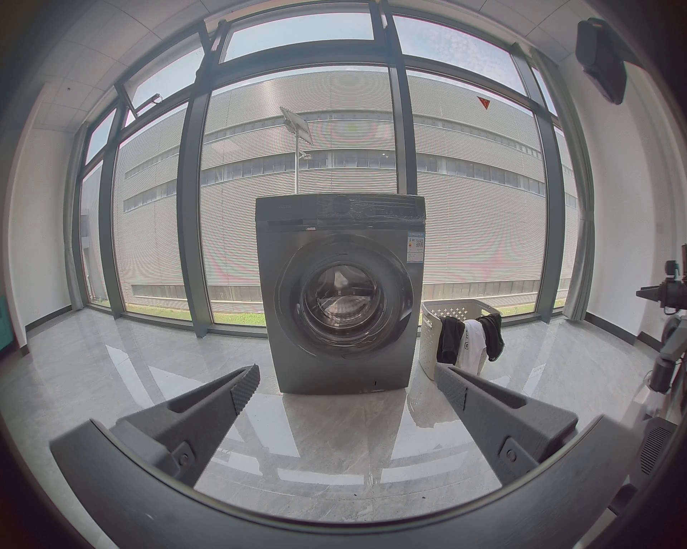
the spot at pixel (310, 265) depth estimate:
634 millimeters
measured depth of the machine at (342, 293):
670 millimeters
viewer distance to the spot at pixel (390, 298):
671 millimeters
the spot at pixel (279, 285) depth from viewpoint:
633 millimeters
distance camera to the spot at pixel (418, 192):
1072 millimeters
closer: the spot at pixel (494, 200) or the spot at pixel (323, 416):
the spot at pixel (323, 416)
